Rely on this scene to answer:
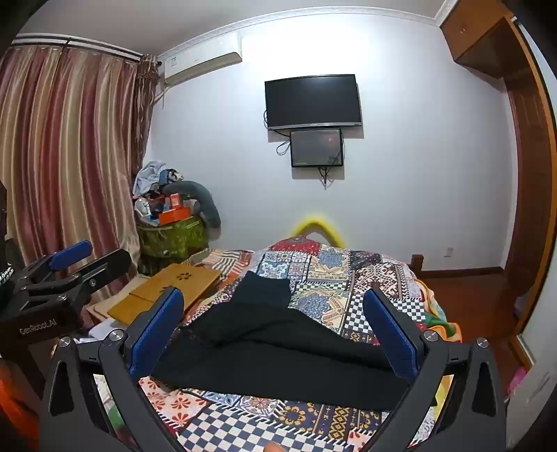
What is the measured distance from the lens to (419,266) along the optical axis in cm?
97.6

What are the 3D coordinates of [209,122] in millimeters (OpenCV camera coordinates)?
(-584, -995, 1753)

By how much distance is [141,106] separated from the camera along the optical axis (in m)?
1.66

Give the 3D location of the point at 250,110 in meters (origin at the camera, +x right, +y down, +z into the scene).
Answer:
(-0.186, -1.023, 1.625)

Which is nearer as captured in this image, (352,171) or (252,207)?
(352,171)

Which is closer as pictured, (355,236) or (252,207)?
(355,236)

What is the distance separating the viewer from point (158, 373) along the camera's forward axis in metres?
0.37

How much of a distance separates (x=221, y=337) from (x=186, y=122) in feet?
6.58

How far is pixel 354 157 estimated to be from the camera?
1.51 meters

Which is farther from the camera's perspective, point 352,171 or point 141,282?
point 352,171

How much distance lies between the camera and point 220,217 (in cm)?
197.2

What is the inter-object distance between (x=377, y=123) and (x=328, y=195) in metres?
0.72

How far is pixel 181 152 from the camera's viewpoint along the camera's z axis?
1.90 metres

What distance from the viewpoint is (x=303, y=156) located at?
1.56m

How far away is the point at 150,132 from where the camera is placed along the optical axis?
1946mm

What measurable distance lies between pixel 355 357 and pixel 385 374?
87 millimetres

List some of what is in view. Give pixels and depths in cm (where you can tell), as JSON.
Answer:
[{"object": "wooden lap desk", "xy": [165, 279], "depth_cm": 96.1}, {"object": "heaped green basket", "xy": [171, 236], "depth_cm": 163.4}, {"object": "striped curtains", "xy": [70, 139]}, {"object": "television", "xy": [313, 101], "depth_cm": 140.3}]

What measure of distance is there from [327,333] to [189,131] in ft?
6.70
